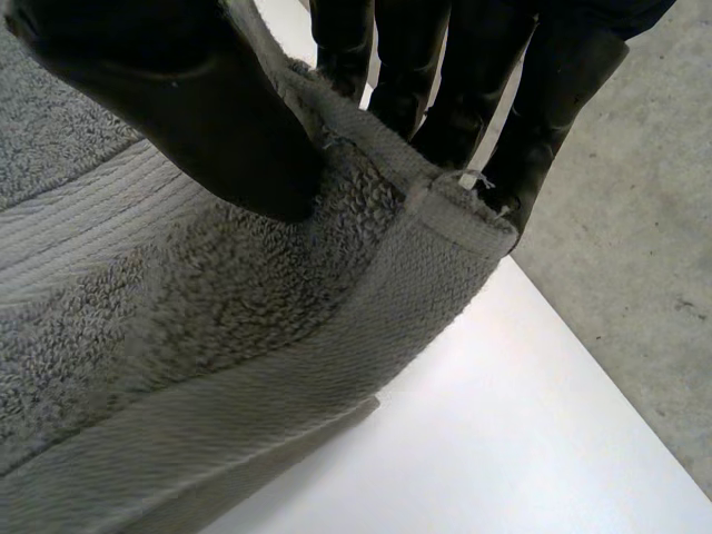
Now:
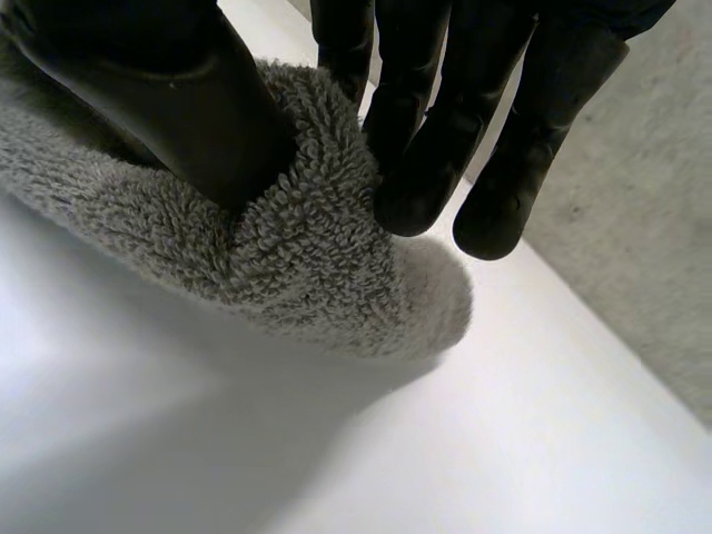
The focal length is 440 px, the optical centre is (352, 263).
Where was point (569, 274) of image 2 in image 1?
[520, 253]
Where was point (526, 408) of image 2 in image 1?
[408, 409]
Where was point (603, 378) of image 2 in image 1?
[533, 374]
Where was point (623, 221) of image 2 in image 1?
[582, 195]
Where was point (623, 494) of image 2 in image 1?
[517, 514]
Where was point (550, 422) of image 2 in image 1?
[437, 426]
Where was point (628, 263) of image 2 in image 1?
[584, 243]
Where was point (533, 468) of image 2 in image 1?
[394, 484]
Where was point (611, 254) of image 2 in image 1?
[567, 232]
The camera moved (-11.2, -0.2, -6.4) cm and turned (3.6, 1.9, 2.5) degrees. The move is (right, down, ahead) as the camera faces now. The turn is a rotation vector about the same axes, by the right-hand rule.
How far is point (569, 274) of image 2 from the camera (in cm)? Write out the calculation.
Same point in image 1: (520, 253)
Lens distortion: small
Without the rotation = (520, 253) rotated by (-3.6, -1.9, -2.5) degrees = (504, 274)
Disparity in x = 504 - 569 = -65 px
Pixels from centre = 504 - 352 = 152 px
Depth = (focal length · move right - pixels from centre · move ahead) / disparity = (440 · (-11.2) - 152 · (-6.4)) / (-65) = (-4928 - (-972.8)) / (-65) = -3955.2 / (-65) = 60.8 cm
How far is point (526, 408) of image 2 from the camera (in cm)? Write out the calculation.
Same point in image 1: (408, 409)
Lens distortion: small
Without the rotation = (408, 409) rotated by (-3.6, -1.9, -2.5) degrees = (401, 437)
Disparity in x = 401 - 526 = -125 px
Pixels from centre = 401 - 352 = 49 px
Depth = (focal length · move right - pixels from centre · move ahead) / disparity = (440 · (-11.2) - 49 · (-6.4)) / (-125) = (-4928 - (-313.6)) / (-125) = -4614.4 / (-125) = 36.9 cm
